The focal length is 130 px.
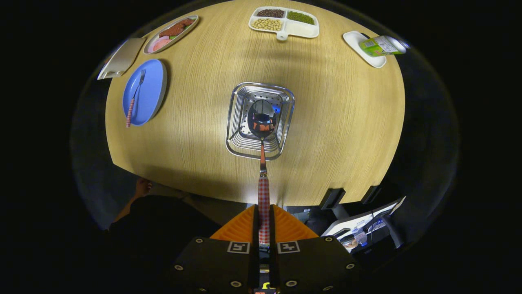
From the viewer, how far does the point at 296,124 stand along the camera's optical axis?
9.83 inches

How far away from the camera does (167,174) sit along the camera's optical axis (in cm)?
32.3

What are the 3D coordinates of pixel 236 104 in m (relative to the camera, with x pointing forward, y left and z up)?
(0.237, 0.052, 0.104)

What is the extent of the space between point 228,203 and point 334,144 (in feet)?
1.150

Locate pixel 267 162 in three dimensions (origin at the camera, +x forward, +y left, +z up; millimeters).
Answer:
(293, -6, -25)

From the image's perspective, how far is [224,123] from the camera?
10.07 inches

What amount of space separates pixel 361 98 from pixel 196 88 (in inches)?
13.82

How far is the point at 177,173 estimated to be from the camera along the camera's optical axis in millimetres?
318

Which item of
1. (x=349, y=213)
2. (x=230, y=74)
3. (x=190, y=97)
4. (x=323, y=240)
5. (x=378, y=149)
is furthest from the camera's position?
(x=349, y=213)

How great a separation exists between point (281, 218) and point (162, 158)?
36.3cm

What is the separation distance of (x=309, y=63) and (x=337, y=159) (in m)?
0.245

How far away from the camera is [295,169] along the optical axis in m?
0.296

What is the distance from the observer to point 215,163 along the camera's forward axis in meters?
0.299

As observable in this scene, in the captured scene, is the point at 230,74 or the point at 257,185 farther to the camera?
the point at 257,185

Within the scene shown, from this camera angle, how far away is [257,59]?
19.4 centimetres

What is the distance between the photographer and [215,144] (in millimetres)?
278

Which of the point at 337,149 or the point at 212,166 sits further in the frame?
the point at 212,166

